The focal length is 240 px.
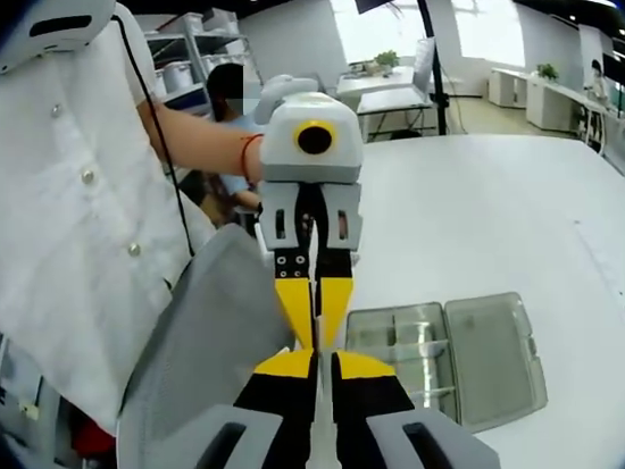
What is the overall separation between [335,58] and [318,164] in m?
4.577

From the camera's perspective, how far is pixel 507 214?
360mm

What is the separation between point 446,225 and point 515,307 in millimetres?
208

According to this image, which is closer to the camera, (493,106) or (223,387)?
(223,387)

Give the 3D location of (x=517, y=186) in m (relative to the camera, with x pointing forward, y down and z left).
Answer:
(0.404, -0.119, -0.478)

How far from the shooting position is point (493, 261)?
303 millimetres

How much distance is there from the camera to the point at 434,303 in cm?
24.7

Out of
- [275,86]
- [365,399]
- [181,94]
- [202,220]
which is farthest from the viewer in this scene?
[181,94]

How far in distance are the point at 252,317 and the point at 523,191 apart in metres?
0.610

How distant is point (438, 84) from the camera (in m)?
0.714

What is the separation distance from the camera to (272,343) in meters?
0.314

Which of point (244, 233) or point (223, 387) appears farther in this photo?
point (244, 233)

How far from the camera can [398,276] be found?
346 millimetres

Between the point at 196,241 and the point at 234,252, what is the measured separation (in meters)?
0.056

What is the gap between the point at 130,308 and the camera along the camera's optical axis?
0.551 feet

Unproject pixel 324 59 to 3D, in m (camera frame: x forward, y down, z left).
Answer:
(3.522, -3.182, -0.170)

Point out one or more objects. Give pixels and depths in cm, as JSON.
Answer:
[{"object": "box", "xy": [401, 346], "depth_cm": 23.2}]

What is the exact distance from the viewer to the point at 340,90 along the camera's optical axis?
198.4cm
